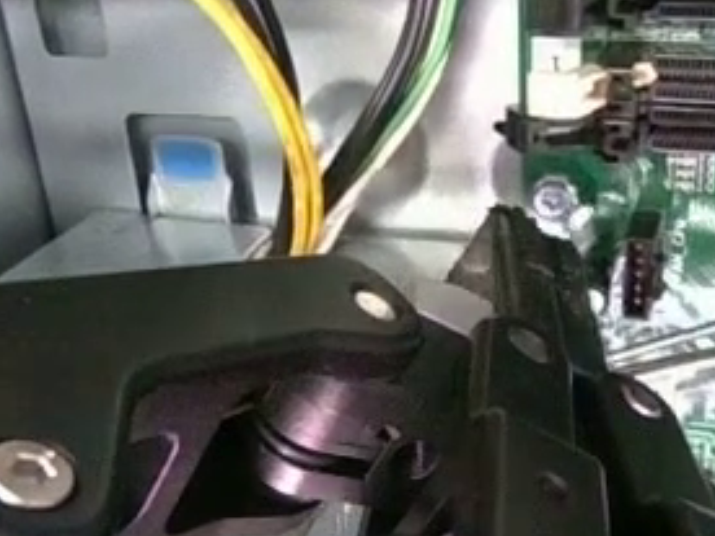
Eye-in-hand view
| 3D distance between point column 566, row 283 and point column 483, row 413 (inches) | 2 |
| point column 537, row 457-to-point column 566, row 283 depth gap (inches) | 2 |
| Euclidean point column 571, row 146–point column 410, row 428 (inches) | 3 |
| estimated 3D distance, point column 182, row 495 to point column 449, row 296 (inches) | 2 |
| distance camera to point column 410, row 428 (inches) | 4 |
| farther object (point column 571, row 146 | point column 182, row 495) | point column 571, row 146 |
